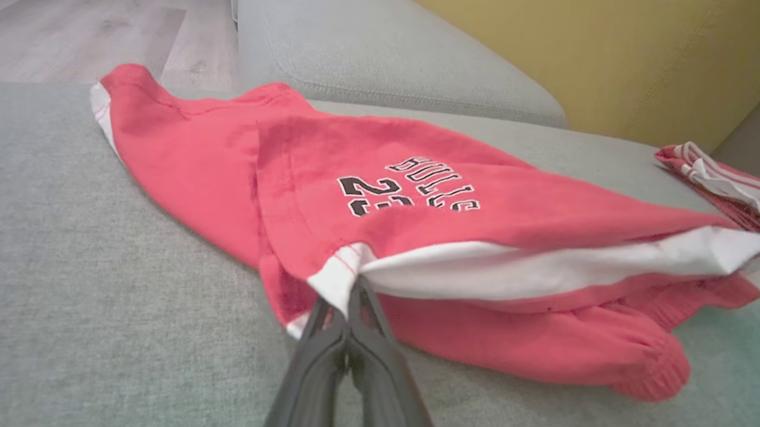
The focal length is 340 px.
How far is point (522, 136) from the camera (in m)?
0.33
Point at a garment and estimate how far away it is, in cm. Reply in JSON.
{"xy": [388, 222], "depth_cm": 14.2}
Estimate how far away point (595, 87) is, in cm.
60.7
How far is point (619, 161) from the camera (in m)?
0.34
